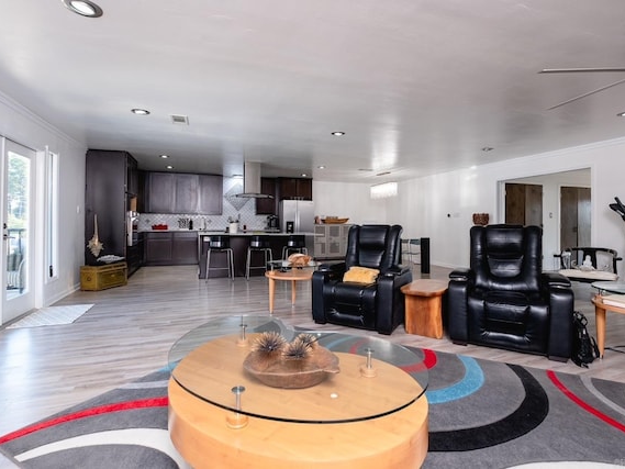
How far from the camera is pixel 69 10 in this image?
211cm

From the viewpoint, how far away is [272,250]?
743cm

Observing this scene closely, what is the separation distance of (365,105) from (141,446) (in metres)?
3.54

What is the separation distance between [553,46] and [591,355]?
7.67 feet

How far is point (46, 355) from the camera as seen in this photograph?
113 inches

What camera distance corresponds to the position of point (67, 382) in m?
2.37

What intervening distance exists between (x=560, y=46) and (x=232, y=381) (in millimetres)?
3107

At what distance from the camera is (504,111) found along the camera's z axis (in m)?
3.95

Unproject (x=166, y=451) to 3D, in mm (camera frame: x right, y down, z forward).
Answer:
(-683, 1018, 1633)

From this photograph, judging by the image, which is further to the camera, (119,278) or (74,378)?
(119,278)

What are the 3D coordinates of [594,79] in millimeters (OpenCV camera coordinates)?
(2465, -1352, 3038)

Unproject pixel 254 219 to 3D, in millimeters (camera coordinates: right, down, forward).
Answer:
(-1630, -432, 9784)

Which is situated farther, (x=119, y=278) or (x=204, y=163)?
(x=204, y=163)

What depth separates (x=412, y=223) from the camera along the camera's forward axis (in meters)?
9.71

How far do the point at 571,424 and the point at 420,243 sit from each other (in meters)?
6.29

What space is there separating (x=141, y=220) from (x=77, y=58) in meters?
6.76

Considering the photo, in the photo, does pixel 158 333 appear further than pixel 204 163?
No

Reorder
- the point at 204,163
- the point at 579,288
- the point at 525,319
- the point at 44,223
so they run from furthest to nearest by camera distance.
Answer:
the point at 204,163 → the point at 579,288 → the point at 44,223 → the point at 525,319

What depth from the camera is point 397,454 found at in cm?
122

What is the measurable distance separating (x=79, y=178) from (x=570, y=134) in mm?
7517

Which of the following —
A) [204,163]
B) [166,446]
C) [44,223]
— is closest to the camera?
[166,446]

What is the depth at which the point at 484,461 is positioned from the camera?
157cm

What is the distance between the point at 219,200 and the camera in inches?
368
